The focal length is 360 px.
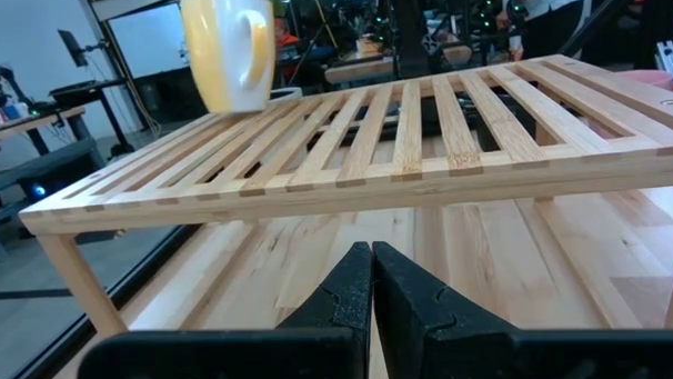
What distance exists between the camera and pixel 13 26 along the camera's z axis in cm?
379.6

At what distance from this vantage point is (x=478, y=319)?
0.061 metres

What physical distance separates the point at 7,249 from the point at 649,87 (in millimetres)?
4170

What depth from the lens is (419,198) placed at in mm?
182

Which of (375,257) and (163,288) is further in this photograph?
(163,288)

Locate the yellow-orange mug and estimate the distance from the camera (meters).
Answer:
(228, 50), 0.334 meters

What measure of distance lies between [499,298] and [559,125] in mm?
190

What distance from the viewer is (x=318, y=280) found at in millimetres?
406

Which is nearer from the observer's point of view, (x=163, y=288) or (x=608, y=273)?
(x=608, y=273)

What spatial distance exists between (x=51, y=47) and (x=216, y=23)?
16.661 ft

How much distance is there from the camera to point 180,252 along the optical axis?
0.518m

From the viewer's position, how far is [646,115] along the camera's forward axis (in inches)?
7.47

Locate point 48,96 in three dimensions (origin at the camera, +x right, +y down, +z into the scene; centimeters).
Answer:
(-289.1, -93.5, 357.8)

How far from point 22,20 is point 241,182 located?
5266 millimetres

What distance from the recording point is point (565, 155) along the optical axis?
163 millimetres

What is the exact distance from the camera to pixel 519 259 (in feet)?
1.205

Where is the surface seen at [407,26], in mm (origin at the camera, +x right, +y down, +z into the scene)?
(122, -284, 626)
